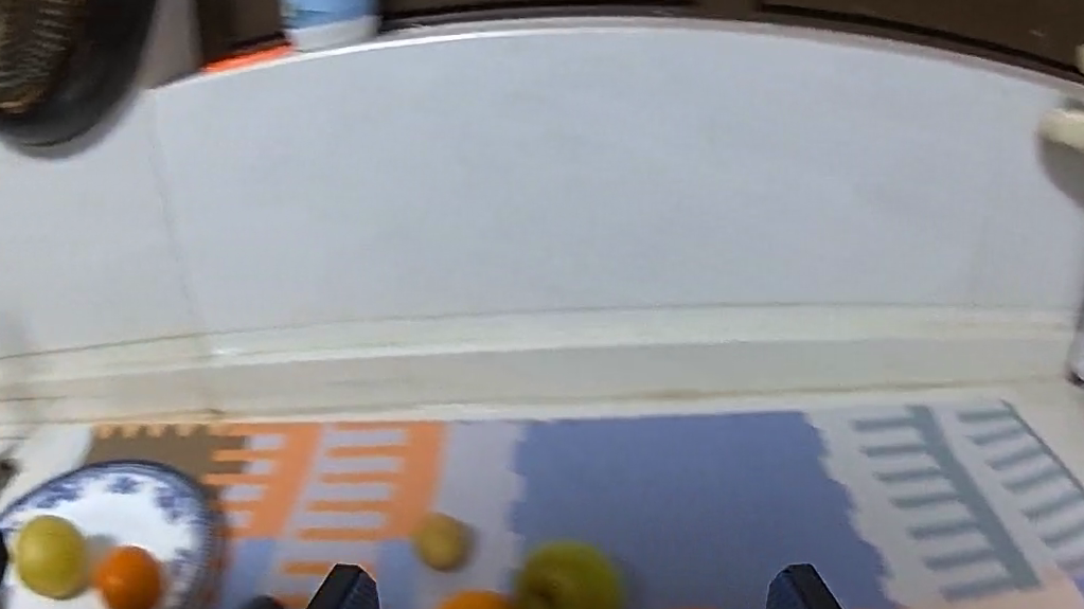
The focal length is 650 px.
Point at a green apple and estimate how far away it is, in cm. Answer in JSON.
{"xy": [565, 585], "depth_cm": 25.7}
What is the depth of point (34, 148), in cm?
33.4
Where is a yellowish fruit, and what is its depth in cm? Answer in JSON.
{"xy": [47, 552], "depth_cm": 26.3}
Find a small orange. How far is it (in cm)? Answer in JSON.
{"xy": [129, 575], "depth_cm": 26.6}
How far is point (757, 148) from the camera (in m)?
0.375
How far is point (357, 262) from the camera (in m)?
0.406
